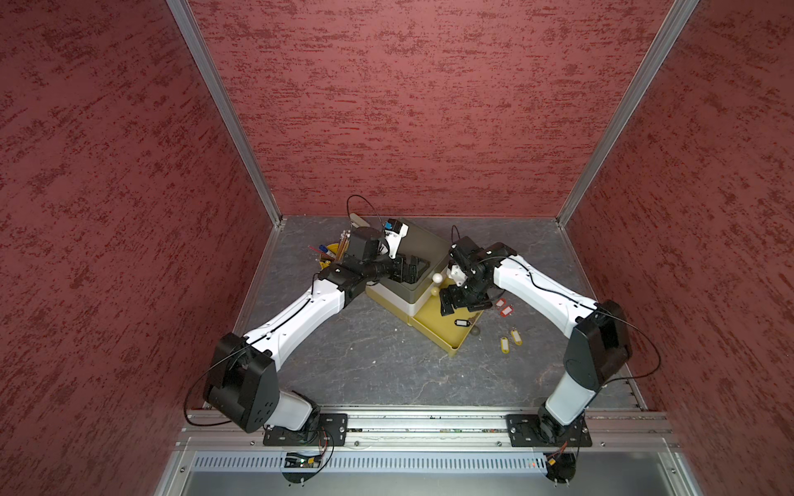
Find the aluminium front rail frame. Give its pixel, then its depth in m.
(379, 440), 0.744 m
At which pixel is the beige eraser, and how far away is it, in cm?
(354, 219), 118.4 cm
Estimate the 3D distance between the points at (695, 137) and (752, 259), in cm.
30.5
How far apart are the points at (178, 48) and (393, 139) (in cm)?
59.5
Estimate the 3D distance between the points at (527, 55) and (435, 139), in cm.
33.7
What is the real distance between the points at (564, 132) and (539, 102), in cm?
15.1
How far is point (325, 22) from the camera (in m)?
0.743
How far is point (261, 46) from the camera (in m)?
0.789
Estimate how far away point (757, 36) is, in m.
0.580
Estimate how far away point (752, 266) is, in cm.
58.6
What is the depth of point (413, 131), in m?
0.976
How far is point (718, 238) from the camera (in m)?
0.650
